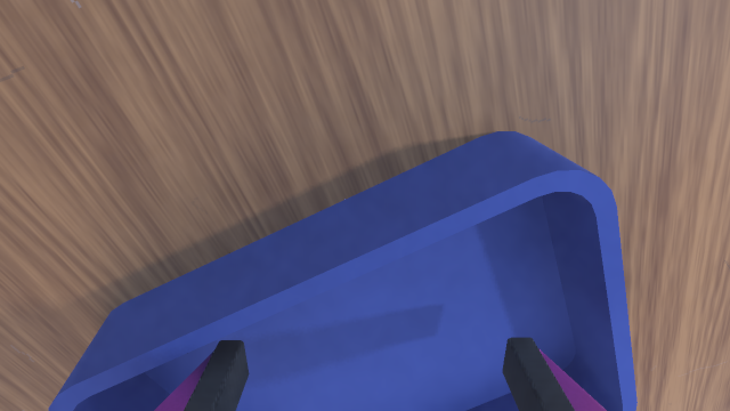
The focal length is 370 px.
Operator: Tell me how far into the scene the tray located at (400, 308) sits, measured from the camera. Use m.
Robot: 0.133 metres
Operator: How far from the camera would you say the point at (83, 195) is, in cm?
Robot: 10.2 centimetres
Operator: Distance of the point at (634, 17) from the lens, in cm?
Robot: 10.0 centimetres
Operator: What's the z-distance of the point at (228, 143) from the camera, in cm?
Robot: 10.0 centimetres
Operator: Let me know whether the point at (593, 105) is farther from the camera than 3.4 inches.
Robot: Yes
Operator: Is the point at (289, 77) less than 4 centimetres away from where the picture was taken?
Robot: No
